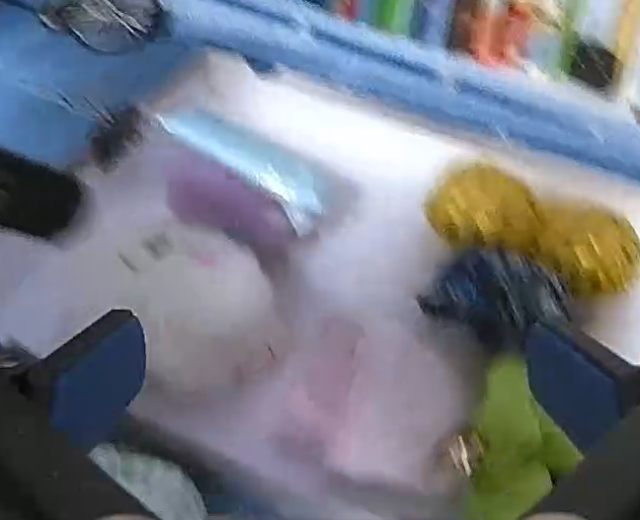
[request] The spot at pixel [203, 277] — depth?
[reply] About 11 in
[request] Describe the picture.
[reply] A blurry view past an open gripper with blue pads shows a pale surface with a blue edge, holding a round white object, a purple item with a shiny light-blue strip, and gold, dark blue and green items.
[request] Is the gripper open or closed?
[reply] The gripper is open.
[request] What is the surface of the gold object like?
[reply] Shiny and crinkly
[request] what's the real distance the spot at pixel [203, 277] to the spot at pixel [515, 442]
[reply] About 5 in
